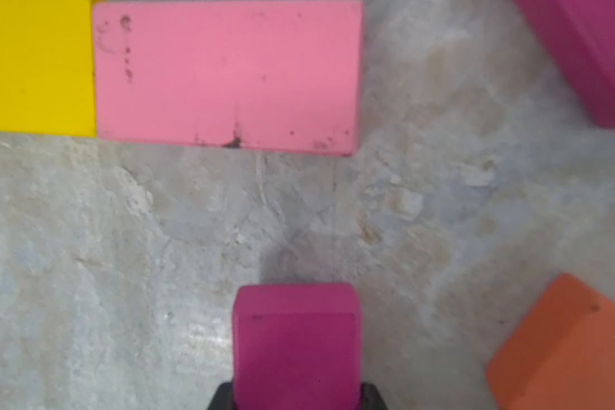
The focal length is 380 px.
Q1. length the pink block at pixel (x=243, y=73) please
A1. 6.1cm

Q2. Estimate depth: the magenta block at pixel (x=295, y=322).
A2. 7.9cm

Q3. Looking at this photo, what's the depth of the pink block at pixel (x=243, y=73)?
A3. 8.1cm

